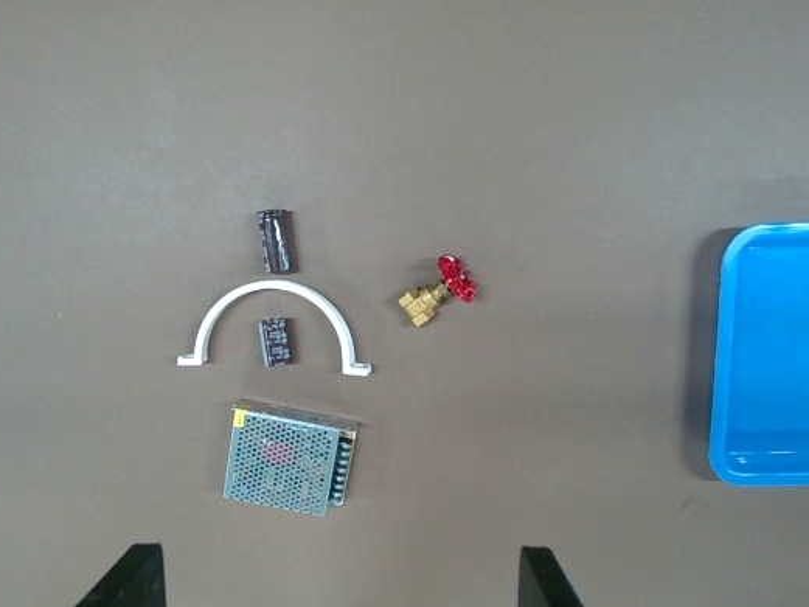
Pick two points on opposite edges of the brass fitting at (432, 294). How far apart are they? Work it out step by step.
Actual span ≈ 4.8 cm
Edge pixels: (407, 313), (446, 285)
Apparent span = √((446 - 407)² + (313 - 285)²) = 48 px
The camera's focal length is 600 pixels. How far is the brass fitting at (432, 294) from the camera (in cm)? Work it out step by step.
Distance = focal length × actual span / apparent span = 600 × 4.8 / 48 = 60.0 cm
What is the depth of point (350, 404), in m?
0.646
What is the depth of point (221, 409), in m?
0.654
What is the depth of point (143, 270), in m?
0.629
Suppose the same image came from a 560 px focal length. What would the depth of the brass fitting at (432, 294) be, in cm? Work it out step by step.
Distance = focal length × actual span / apparent span = 560 × 4.8 / 48 = 56.0 cm
